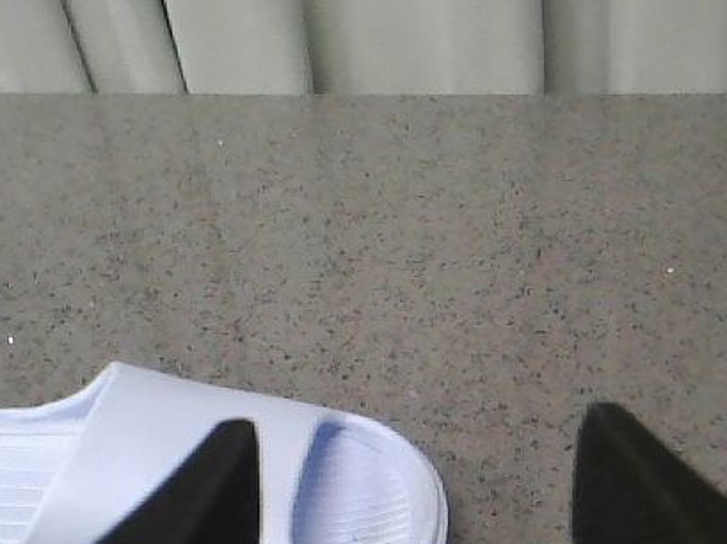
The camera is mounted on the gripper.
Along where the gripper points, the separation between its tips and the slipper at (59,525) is 12.0 cm.
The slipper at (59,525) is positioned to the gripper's left.
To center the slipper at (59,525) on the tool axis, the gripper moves 10.8 cm left and 10.3 cm down.
